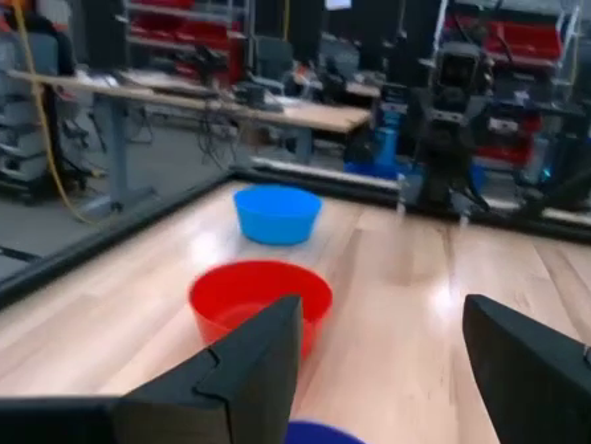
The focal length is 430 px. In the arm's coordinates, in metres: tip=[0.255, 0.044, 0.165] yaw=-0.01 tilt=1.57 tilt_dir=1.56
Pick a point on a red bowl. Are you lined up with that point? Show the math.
Red bowl: pixel (239, 289)
Going straight down, the gripper lands: below the picture
Offset right in the picture ≈ -0.095 m
Offset up in the picture ≈ 0.270 m
Picture right, in the arm's axes = (cos(yaw), sin(yaw)) = (cos(-0.01), sin(-0.01)) = (1.000, -0.010)
Picture up, in the arm's axes = (-sin(yaw), cos(yaw)) = (0.010, 1.000)
Move = offset right × picture right + offset up × picture up = -0.095 × (1.000, -0.010) + 0.270 × (0.010, 1.000) = (-0.092, 0.271) m
Goal = tip + move = (0.255, 0.044) + (-0.092, 0.271) = (0.163, 0.315) m
Length of the move = √((-0.092)² + 0.271²) = 0.286 m
Lined up (within 0.02 m)? 0.286 ≥ 0.02, so no
